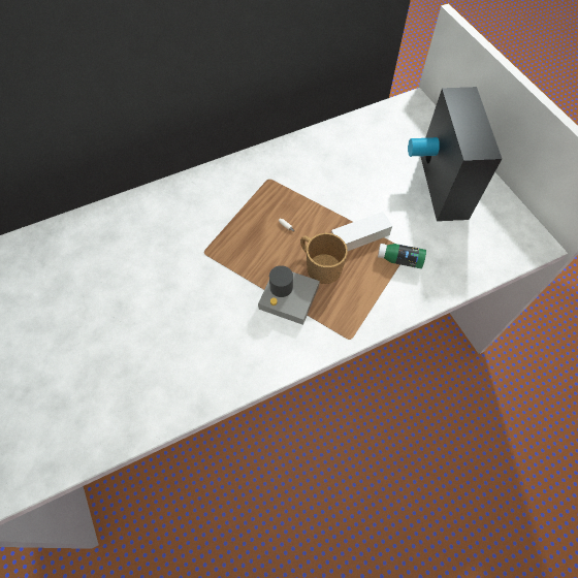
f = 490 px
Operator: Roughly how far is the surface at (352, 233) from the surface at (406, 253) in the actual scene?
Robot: 12.0 centimeters.
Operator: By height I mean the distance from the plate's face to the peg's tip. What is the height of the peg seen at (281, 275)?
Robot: 4.6 centimeters.
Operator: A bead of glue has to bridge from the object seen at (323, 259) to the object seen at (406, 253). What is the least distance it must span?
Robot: 7.5 centimeters.
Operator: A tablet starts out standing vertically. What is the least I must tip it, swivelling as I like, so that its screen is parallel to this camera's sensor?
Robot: 62 deg.
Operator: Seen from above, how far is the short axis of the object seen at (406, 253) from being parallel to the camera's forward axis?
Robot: 14 deg.
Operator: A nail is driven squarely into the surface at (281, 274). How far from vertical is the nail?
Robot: 0 deg.
